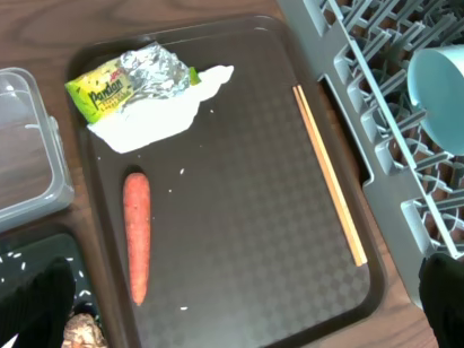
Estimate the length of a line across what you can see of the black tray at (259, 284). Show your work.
Physical span ≈ 30.0 cm
Opposite edges: (98, 220), (341, 158)
Apparent span = √((341 − 98)² + (220 − 158)²) = 251 px
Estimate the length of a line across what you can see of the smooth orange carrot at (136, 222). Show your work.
Physical span ≈ 13.6 cm
Opposite edges: (136, 173), (136, 304)
Apparent span = 304 − 173 = 131 px
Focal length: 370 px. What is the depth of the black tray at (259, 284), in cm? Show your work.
Depth = focal length × physical span ÷ apparent span = 370 × 30.0 ÷ 251 = 44.2 cm
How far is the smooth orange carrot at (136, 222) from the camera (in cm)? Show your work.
Depth = focal length × physical span ÷ apparent span = 370 × 13.6 ÷ 131 = 38.4 cm
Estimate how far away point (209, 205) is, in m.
0.43
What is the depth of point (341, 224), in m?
0.45
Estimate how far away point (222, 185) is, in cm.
43.7
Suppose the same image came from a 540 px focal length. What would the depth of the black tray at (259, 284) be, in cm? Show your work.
Depth = focal length × physical span ÷ apparent span = 540 × 30.0 ÷ 251 = 64.5 cm
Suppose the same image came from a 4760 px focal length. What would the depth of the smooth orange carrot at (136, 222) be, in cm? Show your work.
Depth = focal length × physical span ÷ apparent span = 4760 × 13.6 ÷ 131 = 494.2 cm
